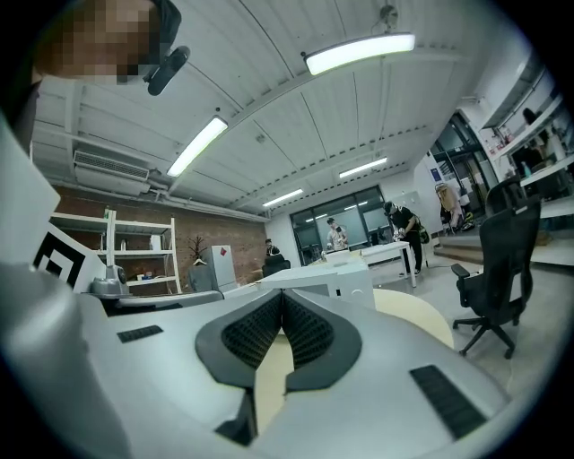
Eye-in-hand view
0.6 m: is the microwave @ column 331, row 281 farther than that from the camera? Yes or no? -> no
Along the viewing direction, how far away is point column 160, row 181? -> 2.11 m
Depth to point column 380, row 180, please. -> 3.92 m
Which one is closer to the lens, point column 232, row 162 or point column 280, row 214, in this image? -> point column 232, row 162
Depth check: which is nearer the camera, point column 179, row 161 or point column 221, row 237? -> point column 179, row 161
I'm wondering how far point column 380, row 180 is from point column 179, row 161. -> 5.32 m
